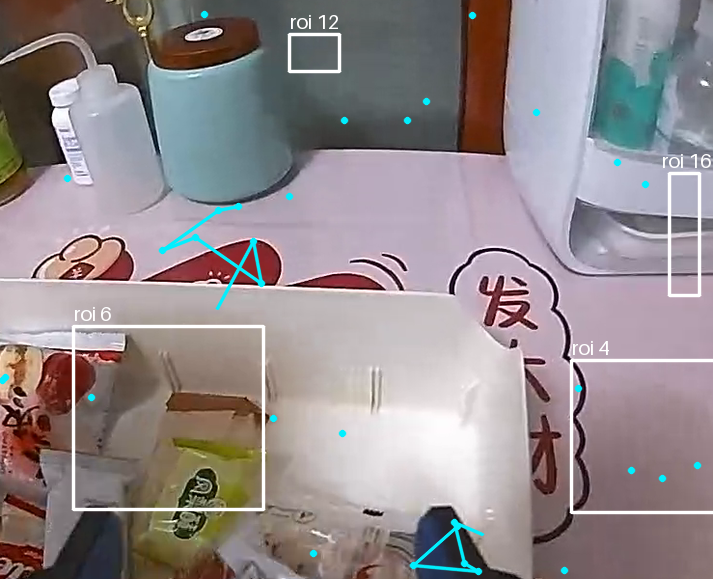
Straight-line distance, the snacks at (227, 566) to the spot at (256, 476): 79 mm.
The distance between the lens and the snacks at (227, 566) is 217 mm.
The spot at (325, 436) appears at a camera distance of 313 mm.
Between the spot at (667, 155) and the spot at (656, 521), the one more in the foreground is the spot at (656, 521).
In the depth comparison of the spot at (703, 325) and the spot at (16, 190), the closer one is the spot at (703, 325).
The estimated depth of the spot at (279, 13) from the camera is 487 mm.
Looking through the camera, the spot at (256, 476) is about 295 mm away.
